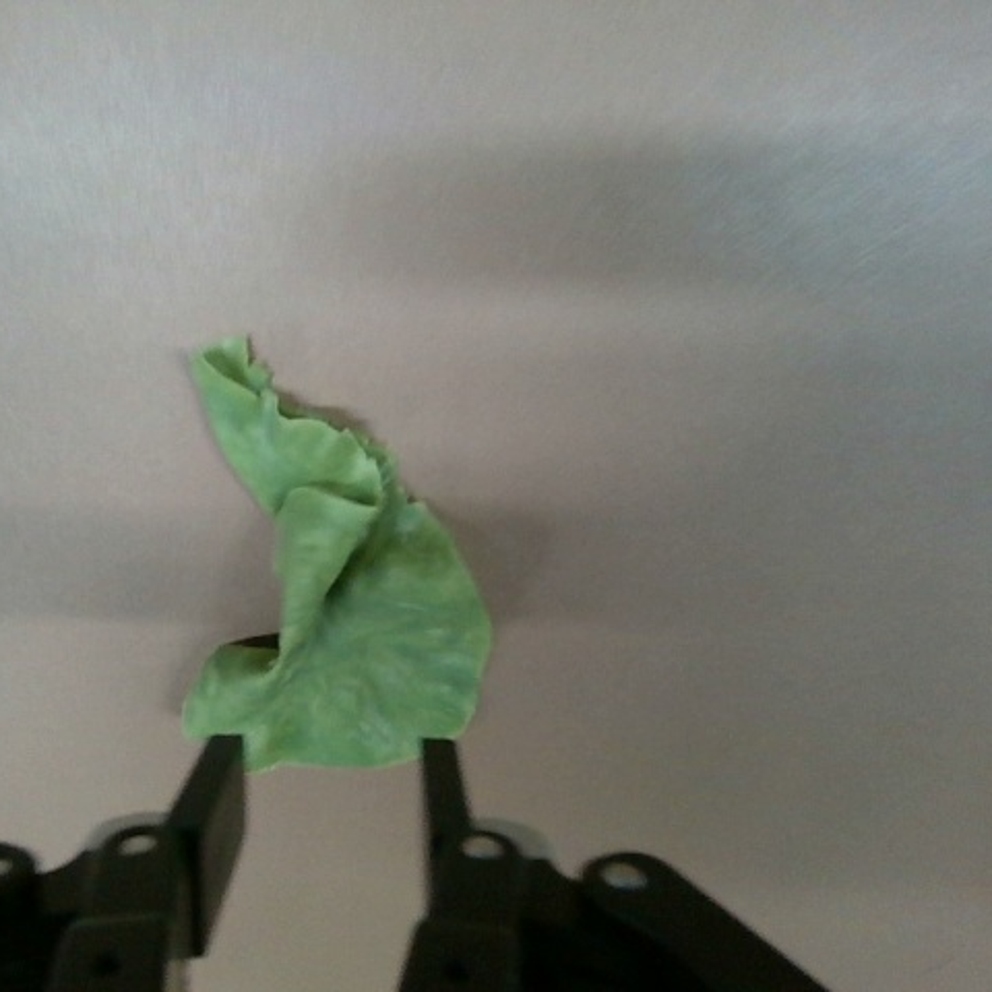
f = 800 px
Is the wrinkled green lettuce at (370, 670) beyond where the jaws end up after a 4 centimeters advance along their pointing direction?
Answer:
Yes
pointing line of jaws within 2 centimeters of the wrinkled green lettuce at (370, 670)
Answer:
Yes
